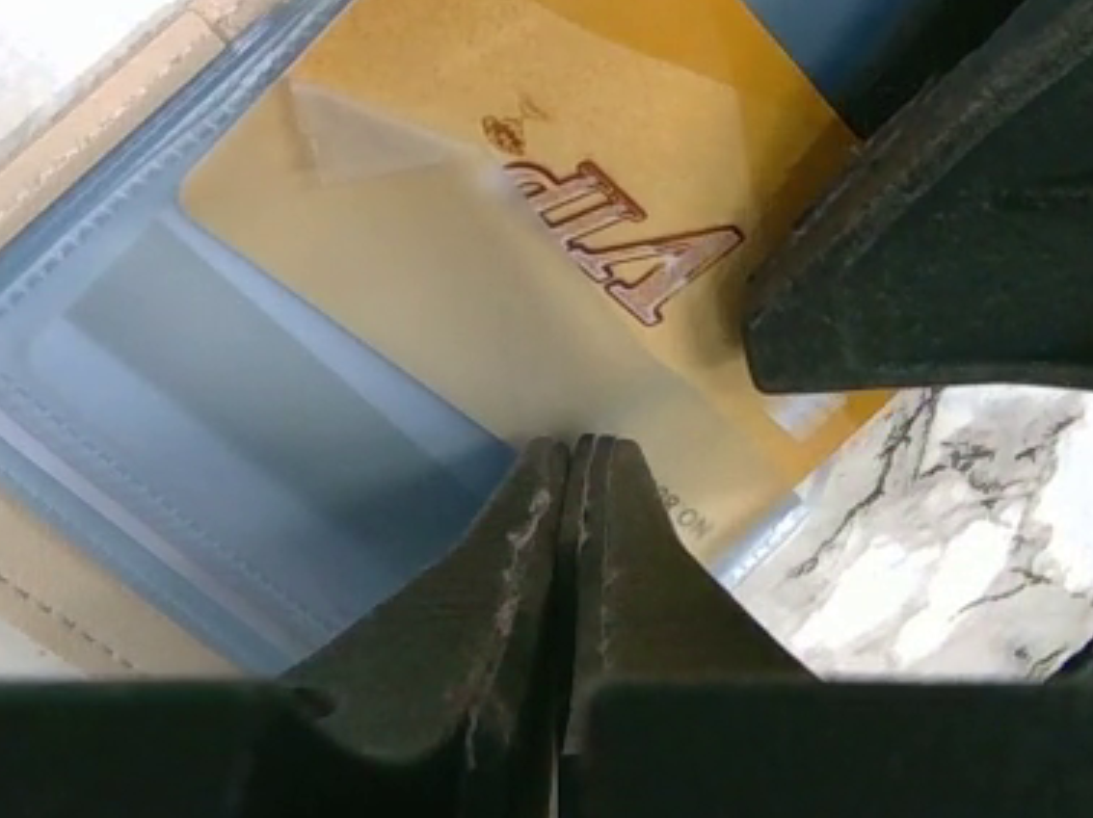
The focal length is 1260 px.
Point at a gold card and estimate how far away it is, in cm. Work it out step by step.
Position in the image: (542, 145)
Opposite edges: (435, 392), (773, 40)
Size in the image = √((773 − 435)² + (392 − 40)²) = 488 px
Physical size ≈ 5.4 cm
Distance = focal length × physical size ÷ size in the image = 1260 × 5.4 ÷ 488 = 13.9 cm
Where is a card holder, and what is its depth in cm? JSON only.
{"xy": [226, 449], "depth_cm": 13.5}
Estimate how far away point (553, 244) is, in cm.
13.9
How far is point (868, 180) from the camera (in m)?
0.127
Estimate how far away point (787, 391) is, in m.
0.143
